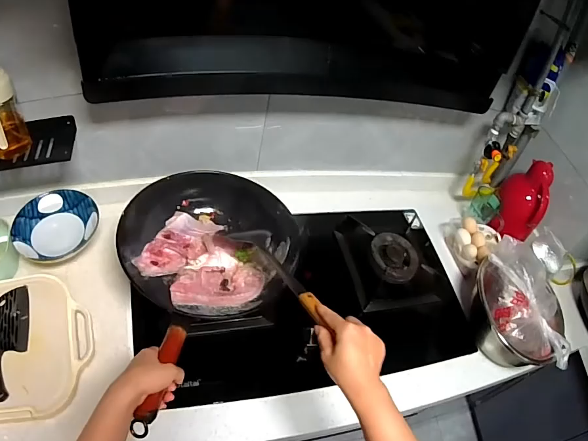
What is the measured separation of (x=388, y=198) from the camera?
42.81 inches

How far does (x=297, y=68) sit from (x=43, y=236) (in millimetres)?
688

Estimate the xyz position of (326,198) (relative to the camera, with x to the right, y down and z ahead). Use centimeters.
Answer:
(8.1, -5.6, 101.2)

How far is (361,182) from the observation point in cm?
108.5

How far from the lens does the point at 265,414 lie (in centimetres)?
66.8

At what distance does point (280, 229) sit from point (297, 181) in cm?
28.1

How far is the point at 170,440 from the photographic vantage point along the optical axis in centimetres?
60.1

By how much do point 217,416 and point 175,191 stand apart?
41.4cm

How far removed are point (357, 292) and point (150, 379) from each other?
54.7 centimetres

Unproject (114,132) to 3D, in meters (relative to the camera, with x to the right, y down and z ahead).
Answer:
(-0.384, -0.204, 0.814)

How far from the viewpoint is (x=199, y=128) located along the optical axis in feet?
2.906

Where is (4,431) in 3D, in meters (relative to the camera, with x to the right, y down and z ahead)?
(-0.492, 0.366, 0.498)

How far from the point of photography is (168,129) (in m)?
0.859

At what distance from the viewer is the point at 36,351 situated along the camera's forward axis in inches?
23.97

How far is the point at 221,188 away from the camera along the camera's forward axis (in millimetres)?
713

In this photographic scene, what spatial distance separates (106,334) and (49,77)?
0.513 meters

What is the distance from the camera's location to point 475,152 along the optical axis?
1105 mm
